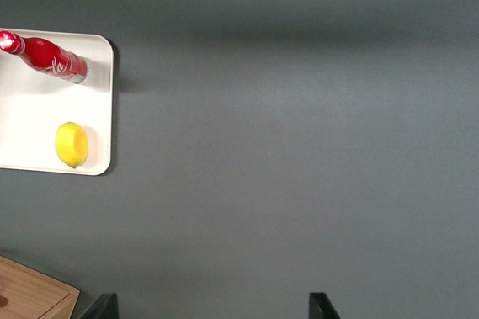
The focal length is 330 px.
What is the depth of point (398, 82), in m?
0.611
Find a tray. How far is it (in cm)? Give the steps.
Position in the image: (19, 106)
Opposite edges: (28, 169), (38, 31)
Apparent size = √((38 - 28)² + (169 - 31)²) = 138 px
True size ≈ 26.9 cm
Depth = focal length · true size / apparent size = 330 · 26.9 / 138 = 64.3 cm
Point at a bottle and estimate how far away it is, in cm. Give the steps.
Position in the image: (39, 54)
Opposite edges: (34, 69), (48, 41)
Apparent size = √((48 - 34)² + (69 - 41)²) = 31 px
True size ≈ 5.0 cm
Depth = focal length · true size / apparent size = 330 · 5.0 / 31 = 53.2 cm
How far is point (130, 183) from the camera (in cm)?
64.9
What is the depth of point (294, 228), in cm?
65.4
